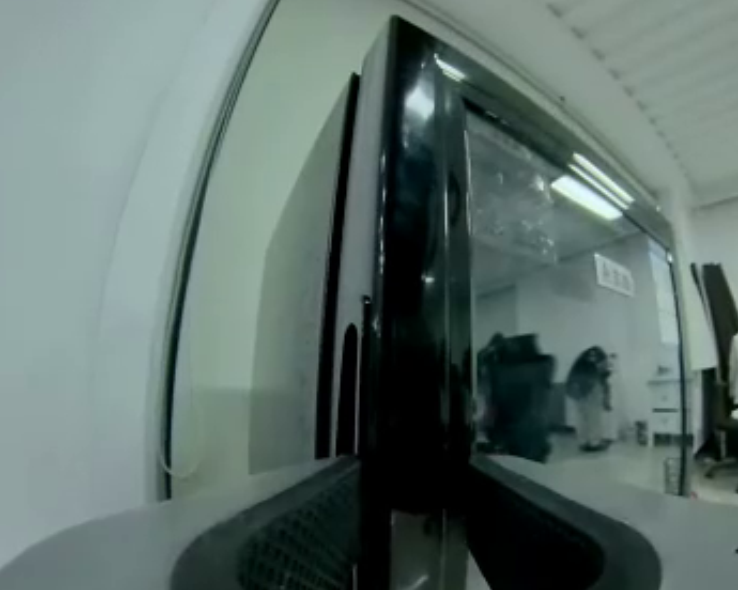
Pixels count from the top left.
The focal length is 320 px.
How far back from the lens is the spot at (178, 227)?
A: 711 millimetres
B: 1329 millimetres
=> A
Next: the spot at (638, 41) or the spot at (358, 285), which is closer to the camera?
A: the spot at (638, 41)
B: the spot at (358, 285)
=> B
Could you work out the distance between the spot at (435, 332) and the spot at (358, 285)?
A: 30 millimetres
B: 60 millimetres
=> A
How far does the spot at (463, 11) lie from the point of view of this shot?
A: 1423 millimetres
B: 2934 millimetres
=> A
Would the spot at (685, 127) be farther from the viewpoint than the spot at (236, 142)?
A: No
B: Yes
=> B
Checking: how far is the spot at (435, 332) from my camera right now?
A: 320 millimetres
B: 220 millimetres
C: 151 millimetres
D: 104 millimetres
=> D
